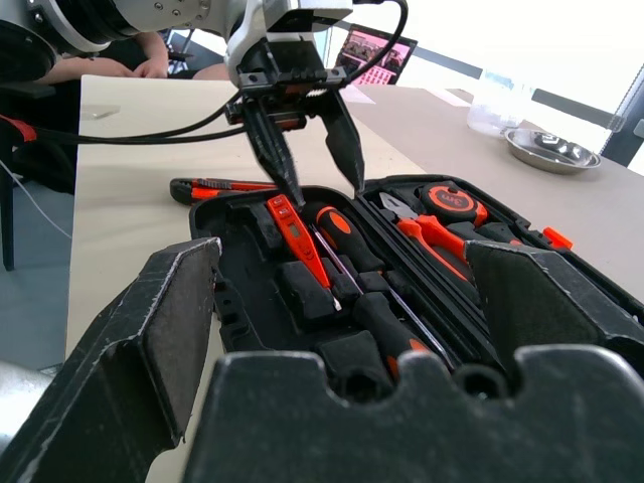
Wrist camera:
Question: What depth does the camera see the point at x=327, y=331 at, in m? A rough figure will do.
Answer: ~0.25 m

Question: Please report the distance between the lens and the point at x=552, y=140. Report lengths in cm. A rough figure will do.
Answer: ~65 cm

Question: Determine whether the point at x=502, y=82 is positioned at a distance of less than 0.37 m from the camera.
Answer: no

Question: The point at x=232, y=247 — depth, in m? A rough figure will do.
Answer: ~0.31 m

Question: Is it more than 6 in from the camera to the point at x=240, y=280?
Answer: yes

